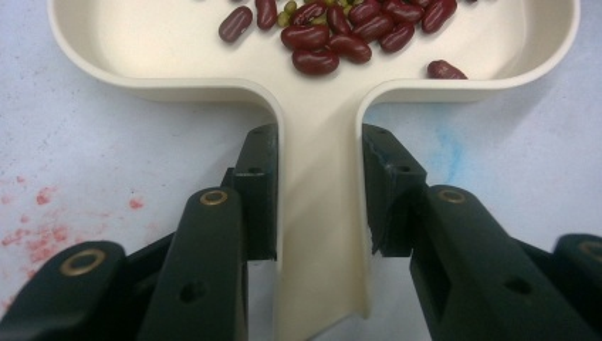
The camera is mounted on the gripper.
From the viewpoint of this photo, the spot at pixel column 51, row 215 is 10.8 cm away.
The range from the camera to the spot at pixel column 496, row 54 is 10.9 cm.
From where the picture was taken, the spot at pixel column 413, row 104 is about 11.2 cm away.
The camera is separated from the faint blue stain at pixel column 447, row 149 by 11.5 cm.
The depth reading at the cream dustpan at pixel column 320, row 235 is 9.9 cm.
